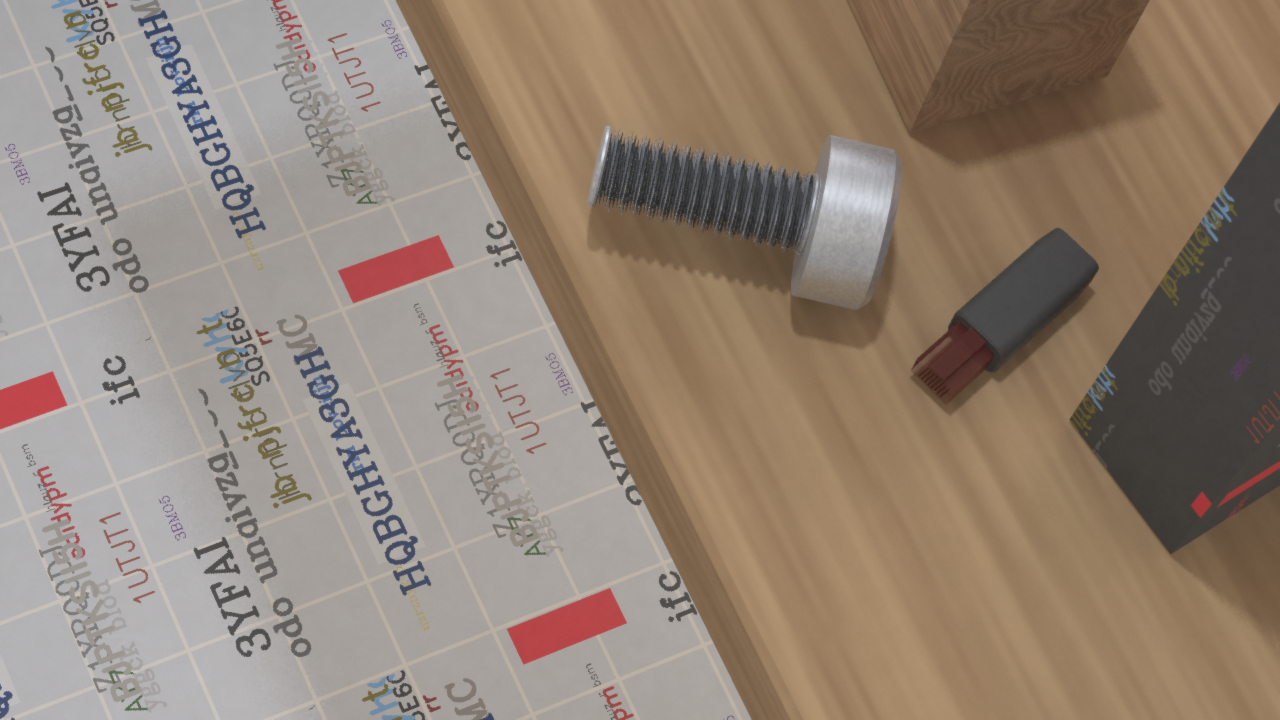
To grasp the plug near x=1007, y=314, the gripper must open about 0.6 inches.
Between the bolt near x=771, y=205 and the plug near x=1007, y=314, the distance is 2.4 inches.
